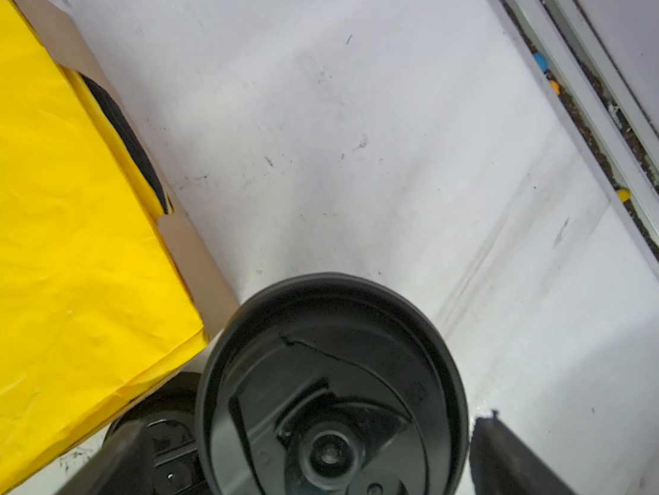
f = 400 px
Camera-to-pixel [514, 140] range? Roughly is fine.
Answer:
Close to 0.24 m.
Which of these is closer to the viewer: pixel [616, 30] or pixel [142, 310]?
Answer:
Pixel [142, 310], by the look of it.
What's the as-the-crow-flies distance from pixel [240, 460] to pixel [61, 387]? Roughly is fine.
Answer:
approx 0.13 m
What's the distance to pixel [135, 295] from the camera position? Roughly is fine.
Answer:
Maybe 0.19 m.
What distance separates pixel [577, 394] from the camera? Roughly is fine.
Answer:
Estimated at 0.25 m.
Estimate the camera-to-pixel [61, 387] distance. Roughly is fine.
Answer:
Its depth is about 0.20 m.
